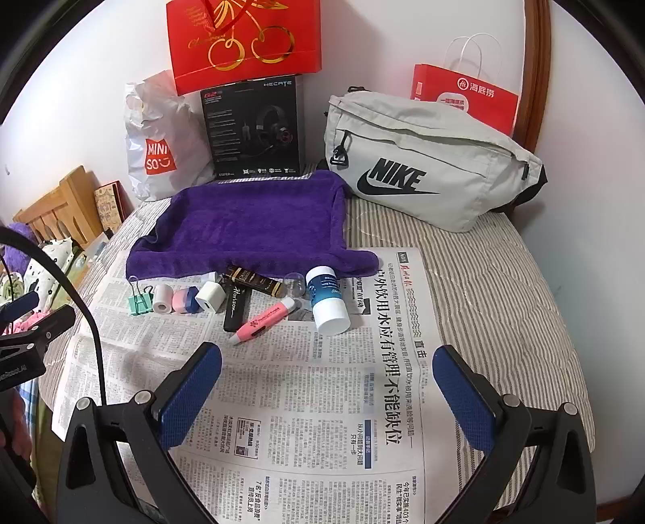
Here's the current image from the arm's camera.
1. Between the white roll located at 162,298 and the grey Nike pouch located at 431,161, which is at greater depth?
The grey Nike pouch.
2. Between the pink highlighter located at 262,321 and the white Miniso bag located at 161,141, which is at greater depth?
The white Miniso bag.
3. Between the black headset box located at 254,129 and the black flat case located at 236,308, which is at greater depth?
The black headset box.
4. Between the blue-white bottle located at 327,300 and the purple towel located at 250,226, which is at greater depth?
The purple towel.
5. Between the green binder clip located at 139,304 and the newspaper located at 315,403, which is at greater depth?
The green binder clip.
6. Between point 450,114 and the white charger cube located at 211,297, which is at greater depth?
Point 450,114.
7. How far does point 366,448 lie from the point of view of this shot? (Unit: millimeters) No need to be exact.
183 mm.
